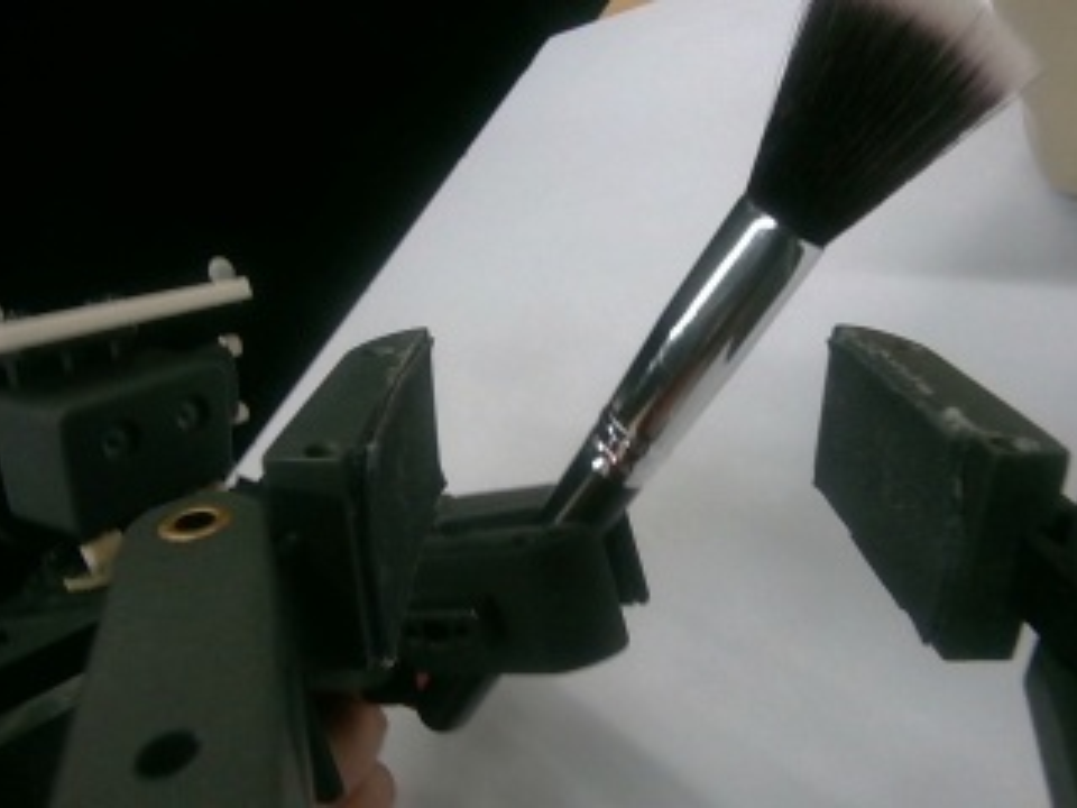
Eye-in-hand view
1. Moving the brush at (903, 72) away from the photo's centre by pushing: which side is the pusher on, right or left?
Left
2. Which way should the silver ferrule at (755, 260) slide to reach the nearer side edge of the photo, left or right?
Right
